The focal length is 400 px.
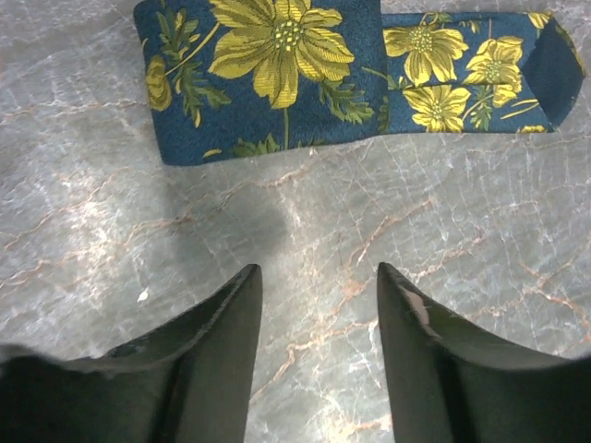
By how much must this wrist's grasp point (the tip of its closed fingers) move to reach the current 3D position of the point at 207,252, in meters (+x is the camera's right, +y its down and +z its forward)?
(-0.050, -0.004, 0.046)

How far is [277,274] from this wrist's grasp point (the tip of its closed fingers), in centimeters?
6.1

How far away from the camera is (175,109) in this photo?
132 millimetres

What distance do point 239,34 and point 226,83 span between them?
0.048 feet

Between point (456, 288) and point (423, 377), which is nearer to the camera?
point (423, 377)

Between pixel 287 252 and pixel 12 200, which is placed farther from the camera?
pixel 287 252

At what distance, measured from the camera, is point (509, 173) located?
240 mm

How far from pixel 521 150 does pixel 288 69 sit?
185 mm

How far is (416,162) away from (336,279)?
7.9 centimetres

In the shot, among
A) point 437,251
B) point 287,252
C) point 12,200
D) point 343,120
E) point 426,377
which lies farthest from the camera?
point 437,251

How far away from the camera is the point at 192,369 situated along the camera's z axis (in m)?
0.07

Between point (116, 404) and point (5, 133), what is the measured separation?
15.9 centimetres

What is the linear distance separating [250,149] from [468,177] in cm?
15.5

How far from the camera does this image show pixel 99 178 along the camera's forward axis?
17.7 centimetres

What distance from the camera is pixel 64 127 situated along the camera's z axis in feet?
0.56

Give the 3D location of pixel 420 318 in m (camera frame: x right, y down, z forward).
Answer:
(0.029, 0.022, 0.089)

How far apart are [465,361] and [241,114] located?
0.318 feet

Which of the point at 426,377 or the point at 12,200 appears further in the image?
the point at 12,200

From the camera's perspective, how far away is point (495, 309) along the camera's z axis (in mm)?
253

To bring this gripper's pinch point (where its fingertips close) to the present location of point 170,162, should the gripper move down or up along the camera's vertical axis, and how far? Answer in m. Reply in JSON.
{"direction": "up", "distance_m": 0.039}

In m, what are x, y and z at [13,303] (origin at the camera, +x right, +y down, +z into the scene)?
(-0.118, 0.034, 0.175)

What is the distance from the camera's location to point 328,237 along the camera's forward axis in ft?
0.69

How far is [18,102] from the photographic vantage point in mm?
165

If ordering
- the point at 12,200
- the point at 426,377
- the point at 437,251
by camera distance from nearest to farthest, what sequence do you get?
the point at 426,377 < the point at 12,200 < the point at 437,251

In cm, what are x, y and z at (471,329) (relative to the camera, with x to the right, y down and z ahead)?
(3.9, 2.4, 8.5)

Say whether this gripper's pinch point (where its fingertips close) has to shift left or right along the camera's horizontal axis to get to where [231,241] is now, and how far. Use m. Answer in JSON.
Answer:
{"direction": "left", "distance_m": 0.039}

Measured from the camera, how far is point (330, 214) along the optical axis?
21.0cm
